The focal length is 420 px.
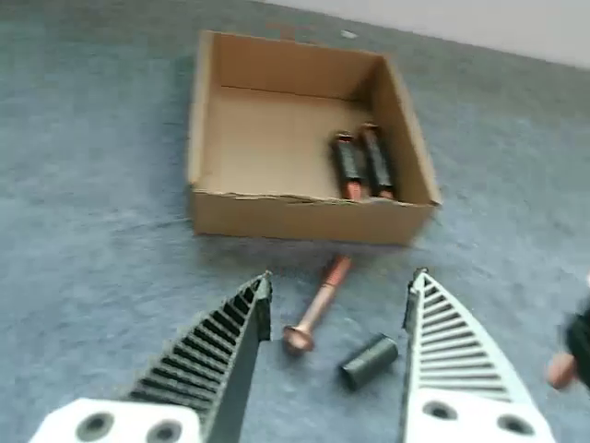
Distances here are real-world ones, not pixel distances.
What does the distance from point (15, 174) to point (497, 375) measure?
11.94 inches

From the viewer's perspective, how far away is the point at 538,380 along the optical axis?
0.825ft

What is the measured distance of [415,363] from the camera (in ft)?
0.289

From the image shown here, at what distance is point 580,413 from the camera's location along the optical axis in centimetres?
24.4

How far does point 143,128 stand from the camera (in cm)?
31.5

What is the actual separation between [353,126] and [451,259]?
0.440 ft

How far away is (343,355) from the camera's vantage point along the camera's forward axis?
242 millimetres

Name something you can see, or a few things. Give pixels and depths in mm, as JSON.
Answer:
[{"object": "loose bolt", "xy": [318, 303], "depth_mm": 247}, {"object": "loose sleeve", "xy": [369, 358], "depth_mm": 229}]

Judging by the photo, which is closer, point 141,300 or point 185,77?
point 141,300

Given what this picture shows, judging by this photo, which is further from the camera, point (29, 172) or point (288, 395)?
point (29, 172)

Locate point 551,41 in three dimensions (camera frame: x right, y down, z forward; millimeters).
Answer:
(283, -198, 459)

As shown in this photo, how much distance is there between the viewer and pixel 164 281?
0.250 meters

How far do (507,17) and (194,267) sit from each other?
419 millimetres

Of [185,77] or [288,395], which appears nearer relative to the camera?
[288,395]

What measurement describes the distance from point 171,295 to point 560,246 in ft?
0.918

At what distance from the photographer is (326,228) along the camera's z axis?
0.887 ft

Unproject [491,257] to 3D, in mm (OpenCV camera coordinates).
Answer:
(140, 26, 298)

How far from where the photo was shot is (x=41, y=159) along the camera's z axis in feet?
0.940
